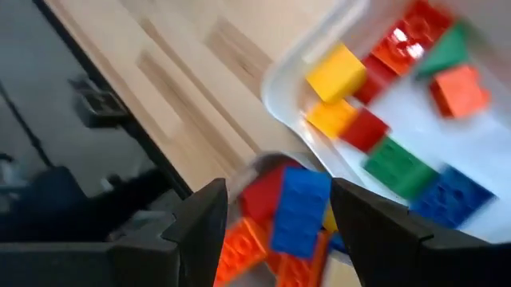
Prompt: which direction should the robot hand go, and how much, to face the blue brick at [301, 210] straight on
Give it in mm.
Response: Right 17 mm; down 48 mm

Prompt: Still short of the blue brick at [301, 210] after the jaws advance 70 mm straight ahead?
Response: No

